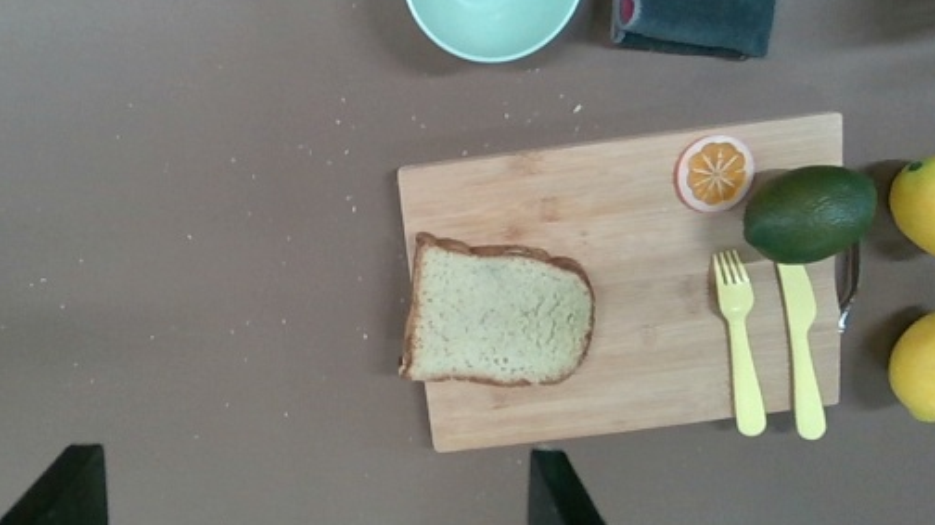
spatial distance the slice at 501,314 to the cutting board at 596,203: 110 millimetres.
the slice at 501,314 est. width: 138 millimetres.
